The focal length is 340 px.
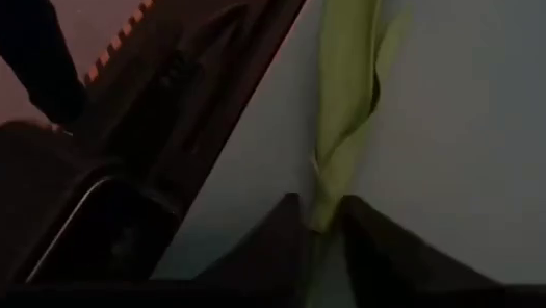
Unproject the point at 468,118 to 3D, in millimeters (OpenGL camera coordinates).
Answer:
(62, 11, -103)

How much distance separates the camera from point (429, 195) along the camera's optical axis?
0.097m

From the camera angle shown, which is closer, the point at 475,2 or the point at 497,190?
the point at 497,190

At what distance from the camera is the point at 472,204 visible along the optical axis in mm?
95

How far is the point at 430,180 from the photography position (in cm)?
9.9

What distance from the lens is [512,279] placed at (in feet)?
0.299

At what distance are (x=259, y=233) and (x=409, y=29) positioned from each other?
0.087m

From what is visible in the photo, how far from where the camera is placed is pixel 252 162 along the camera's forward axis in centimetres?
10.3

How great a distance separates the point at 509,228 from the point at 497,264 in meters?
0.011

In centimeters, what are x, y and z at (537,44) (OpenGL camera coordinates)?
(9.2, 3.8, -11.2)

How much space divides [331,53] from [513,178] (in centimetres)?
6.9

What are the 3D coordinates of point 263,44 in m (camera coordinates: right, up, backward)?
(-0.003, 0.038, -0.118)

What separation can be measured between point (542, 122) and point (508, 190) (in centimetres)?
2.8

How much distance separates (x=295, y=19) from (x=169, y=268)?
3.58 inches

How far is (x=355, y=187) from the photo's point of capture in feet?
0.326

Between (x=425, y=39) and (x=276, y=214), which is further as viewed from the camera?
(x=425, y=39)

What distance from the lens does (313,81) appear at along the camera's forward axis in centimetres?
11.2

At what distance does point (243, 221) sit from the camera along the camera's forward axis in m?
0.099

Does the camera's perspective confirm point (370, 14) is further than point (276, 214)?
Yes

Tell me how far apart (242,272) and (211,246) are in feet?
0.130

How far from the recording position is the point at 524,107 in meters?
0.106
